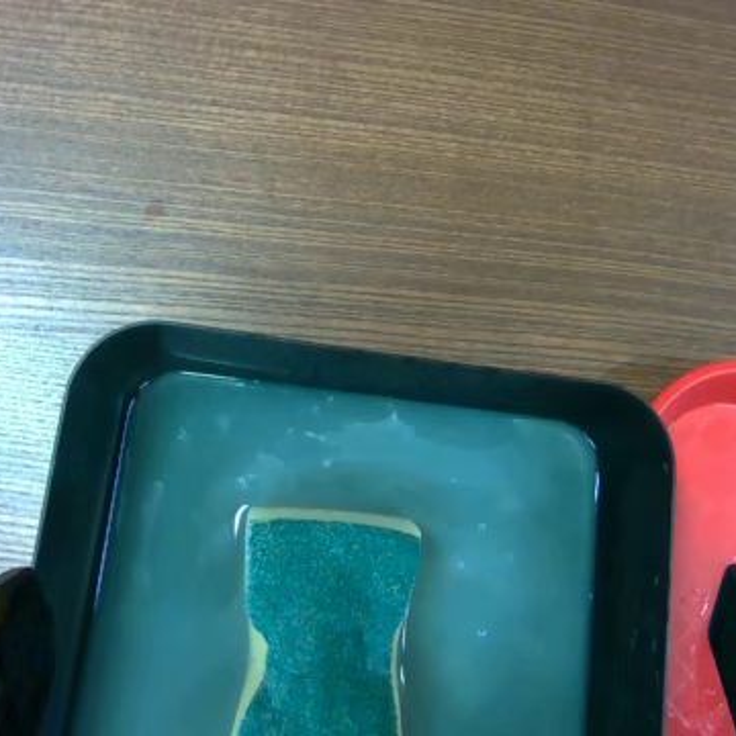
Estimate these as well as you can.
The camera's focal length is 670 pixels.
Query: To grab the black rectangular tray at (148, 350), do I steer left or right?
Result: left
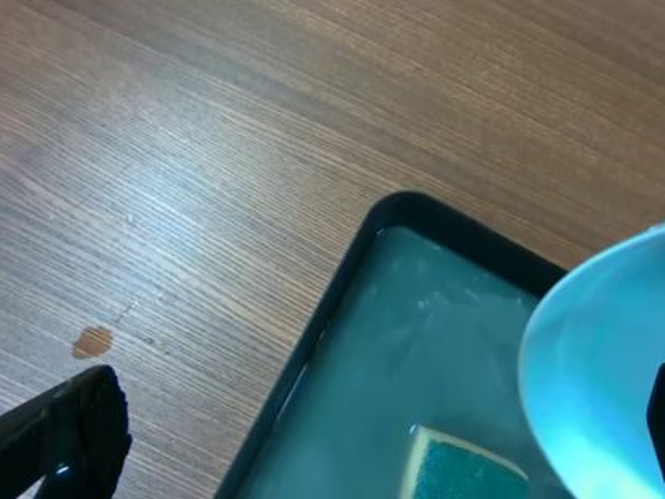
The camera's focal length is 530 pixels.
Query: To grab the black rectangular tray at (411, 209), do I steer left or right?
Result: right
